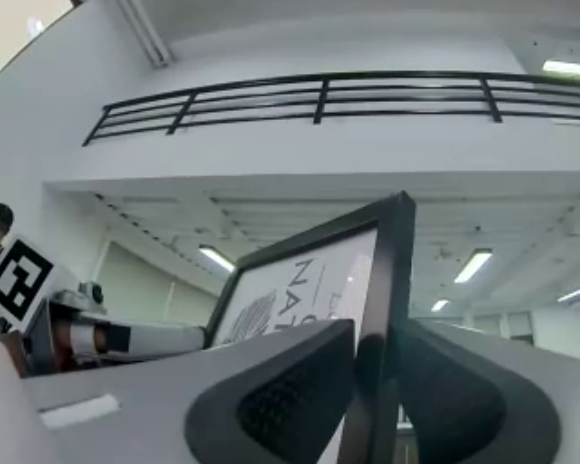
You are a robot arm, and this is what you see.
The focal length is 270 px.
[request] Of the spot at (x=191, y=24) and the spot at (x=428, y=154), which is a longer way from the camera?
[reply] The spot at (x=191, y=24) sits farther back.
[request] The spot at (x=298, y=174) and the spot at (x=566, y=345): which one is nearer to the camera?
[reply] The spot at (x=298, y=174), by the look of it.
[request] Between the spot at (x=428, y=154) and the spot at (x=566, y=345), what's the distance?
[reply] It's about 548 centimetres.
